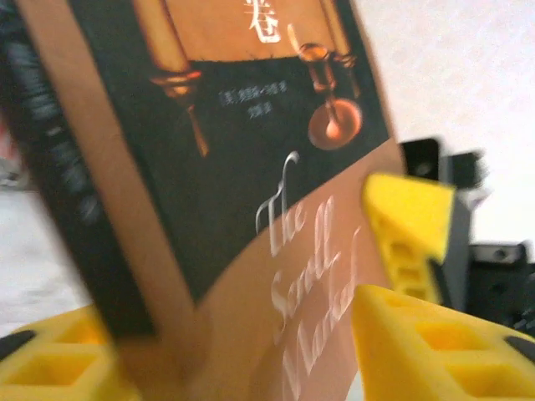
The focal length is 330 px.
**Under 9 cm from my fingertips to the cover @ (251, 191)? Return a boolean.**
True

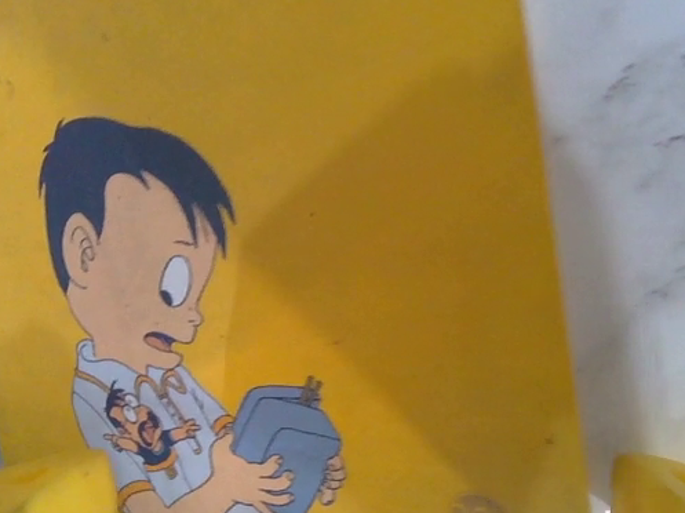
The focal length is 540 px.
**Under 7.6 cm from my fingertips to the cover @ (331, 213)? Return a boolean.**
True

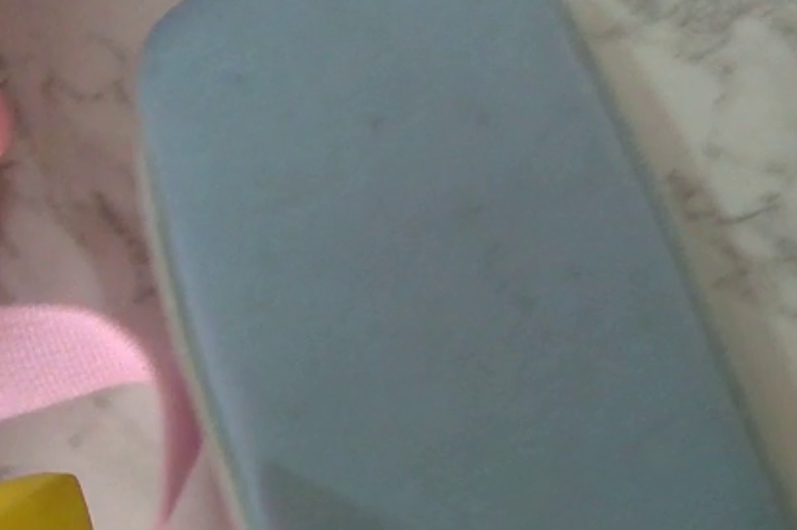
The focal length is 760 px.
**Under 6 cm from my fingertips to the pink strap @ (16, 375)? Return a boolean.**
False

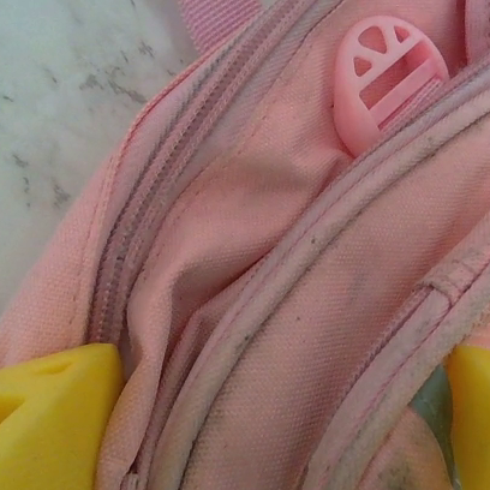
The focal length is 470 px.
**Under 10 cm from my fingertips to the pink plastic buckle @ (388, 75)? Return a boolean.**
True

